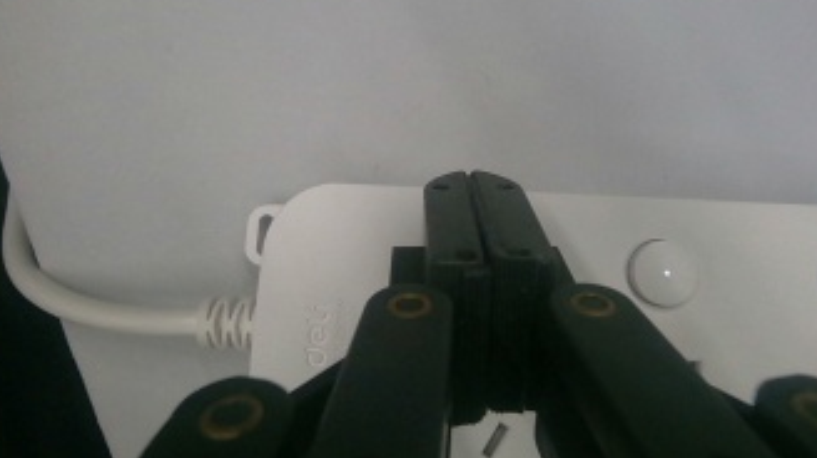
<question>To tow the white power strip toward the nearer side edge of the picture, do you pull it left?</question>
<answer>no</answer>
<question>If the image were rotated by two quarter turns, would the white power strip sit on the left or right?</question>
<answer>left</answer>
